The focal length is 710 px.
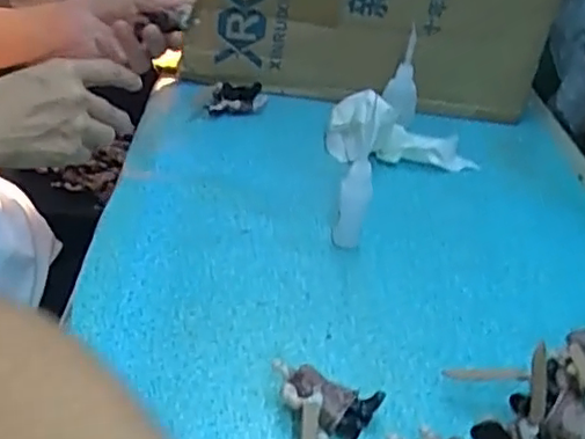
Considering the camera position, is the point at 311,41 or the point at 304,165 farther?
the point at 311,41

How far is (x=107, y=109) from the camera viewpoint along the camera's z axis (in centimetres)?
48.3

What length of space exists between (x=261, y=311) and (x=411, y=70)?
33.0cm

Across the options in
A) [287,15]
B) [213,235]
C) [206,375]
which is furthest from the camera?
[287,15]

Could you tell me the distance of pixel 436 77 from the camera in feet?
2.337

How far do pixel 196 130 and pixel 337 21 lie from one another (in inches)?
7.00

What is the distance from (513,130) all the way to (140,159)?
39.8 centimetres

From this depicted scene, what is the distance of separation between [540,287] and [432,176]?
0.507 feet

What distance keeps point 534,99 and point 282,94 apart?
0.974ft

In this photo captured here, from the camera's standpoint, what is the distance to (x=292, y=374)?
396mm

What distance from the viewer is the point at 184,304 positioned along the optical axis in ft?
1.515

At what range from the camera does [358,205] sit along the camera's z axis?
0.534 m

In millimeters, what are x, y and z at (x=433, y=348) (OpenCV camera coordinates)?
(88, 81, 458)

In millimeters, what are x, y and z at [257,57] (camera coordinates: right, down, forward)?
(-36, -167, 722)

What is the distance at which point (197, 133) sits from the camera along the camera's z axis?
2.164 feet

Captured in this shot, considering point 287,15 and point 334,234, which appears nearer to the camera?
point 334,234

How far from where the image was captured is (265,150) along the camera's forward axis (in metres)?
0.650

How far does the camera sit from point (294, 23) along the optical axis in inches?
27.57

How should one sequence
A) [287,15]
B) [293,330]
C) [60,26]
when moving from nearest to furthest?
[293,330], [60,26], [287,15]

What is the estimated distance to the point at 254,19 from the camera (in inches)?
27.33

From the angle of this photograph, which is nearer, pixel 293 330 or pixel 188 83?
pixel 293 330

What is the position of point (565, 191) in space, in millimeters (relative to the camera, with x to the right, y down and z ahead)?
(246, -26, 660)

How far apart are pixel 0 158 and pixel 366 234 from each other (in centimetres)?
27.0
